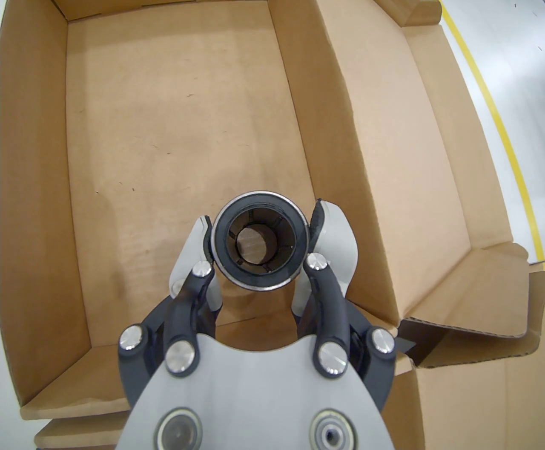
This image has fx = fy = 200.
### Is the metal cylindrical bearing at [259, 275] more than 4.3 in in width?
Nope.

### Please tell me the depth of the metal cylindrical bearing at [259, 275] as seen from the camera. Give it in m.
0.101

